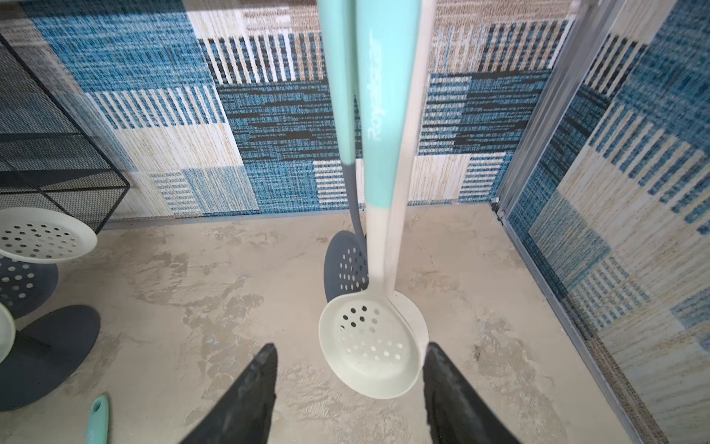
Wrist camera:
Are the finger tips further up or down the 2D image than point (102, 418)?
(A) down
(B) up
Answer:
B
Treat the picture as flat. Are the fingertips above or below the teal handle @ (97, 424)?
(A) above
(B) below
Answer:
A
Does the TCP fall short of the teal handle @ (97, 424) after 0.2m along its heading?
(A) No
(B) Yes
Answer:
A
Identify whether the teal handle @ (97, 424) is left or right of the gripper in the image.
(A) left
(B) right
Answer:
A
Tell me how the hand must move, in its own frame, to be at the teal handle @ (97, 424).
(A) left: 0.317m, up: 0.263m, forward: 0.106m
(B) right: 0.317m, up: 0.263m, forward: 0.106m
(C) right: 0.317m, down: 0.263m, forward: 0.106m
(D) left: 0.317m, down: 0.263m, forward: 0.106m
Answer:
D
